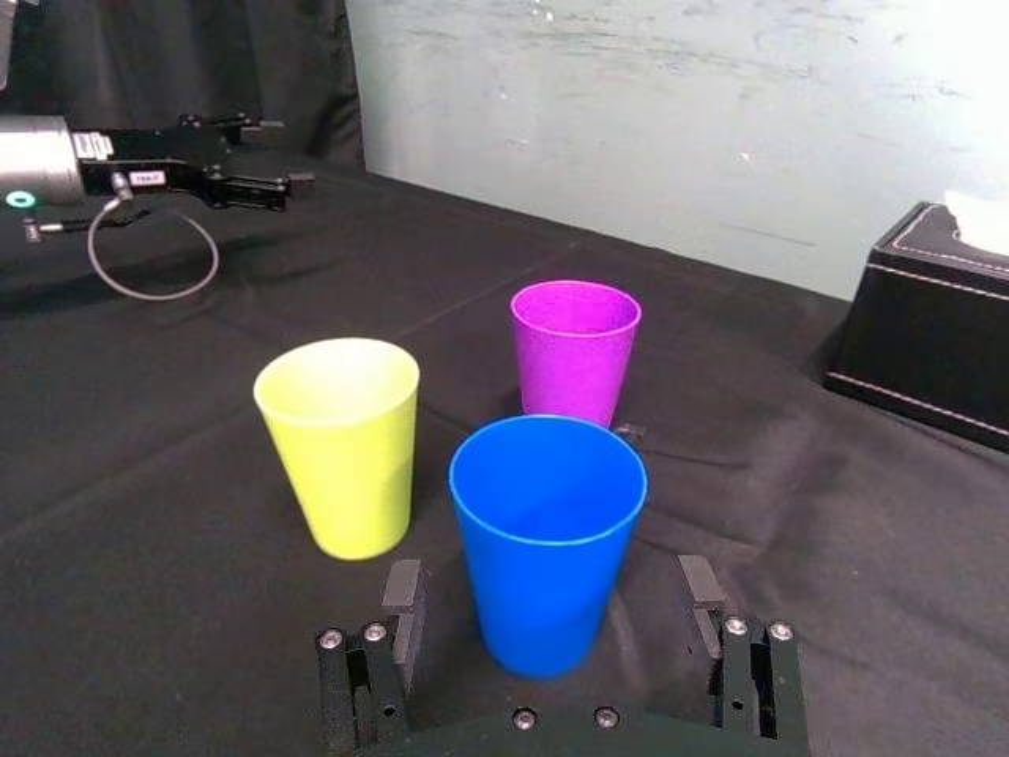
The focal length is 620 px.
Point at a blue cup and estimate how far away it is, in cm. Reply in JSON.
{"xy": [547, 488], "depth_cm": 24.1}
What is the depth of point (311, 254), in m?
0.576
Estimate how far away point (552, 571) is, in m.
0.182
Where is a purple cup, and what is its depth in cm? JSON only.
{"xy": [579, 319], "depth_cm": 34.3}
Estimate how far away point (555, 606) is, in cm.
19.5
